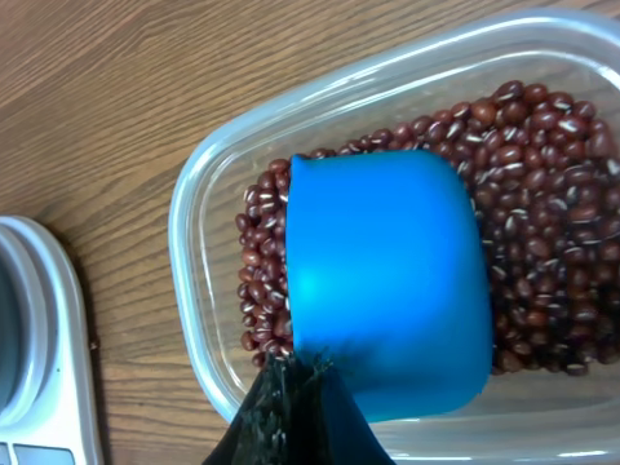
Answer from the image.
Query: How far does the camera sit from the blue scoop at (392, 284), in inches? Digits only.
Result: 4.1
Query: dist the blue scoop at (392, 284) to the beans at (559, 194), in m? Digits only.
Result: 0.065
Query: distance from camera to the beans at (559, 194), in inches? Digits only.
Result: 5.0
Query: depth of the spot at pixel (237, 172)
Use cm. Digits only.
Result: 15.8
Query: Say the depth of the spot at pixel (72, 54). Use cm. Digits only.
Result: 29.7
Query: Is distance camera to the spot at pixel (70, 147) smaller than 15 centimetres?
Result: No.
